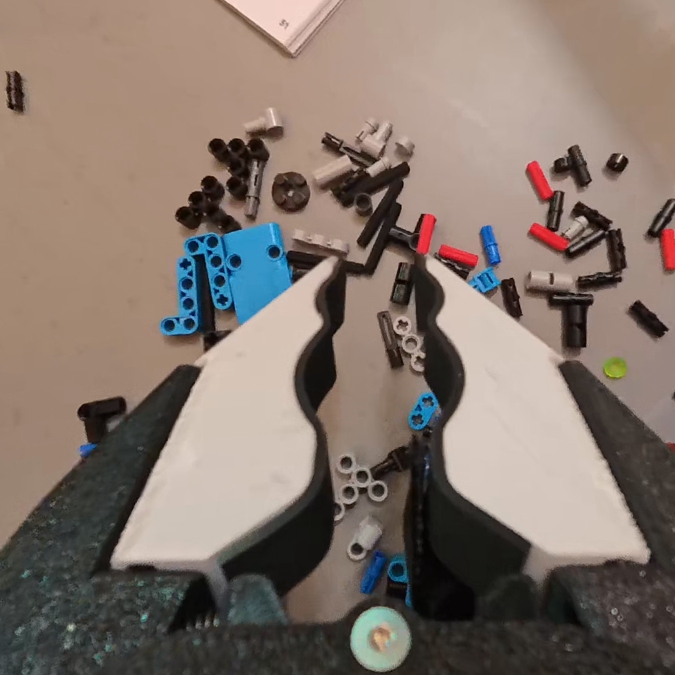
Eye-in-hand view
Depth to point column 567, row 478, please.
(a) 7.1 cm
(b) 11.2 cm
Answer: (a) 7.1 cm
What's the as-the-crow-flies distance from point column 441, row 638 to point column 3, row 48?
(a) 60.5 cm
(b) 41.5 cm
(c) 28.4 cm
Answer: (c) 28.4 cm
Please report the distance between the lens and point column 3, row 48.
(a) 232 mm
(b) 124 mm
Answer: (a) 232 mm
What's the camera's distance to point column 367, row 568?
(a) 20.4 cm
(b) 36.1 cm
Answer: (a) 20.4 cm
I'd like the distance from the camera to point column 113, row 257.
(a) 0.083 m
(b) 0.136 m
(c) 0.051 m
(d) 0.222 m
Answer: (d) 0.222 m
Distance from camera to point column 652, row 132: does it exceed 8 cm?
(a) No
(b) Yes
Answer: (b) Yes
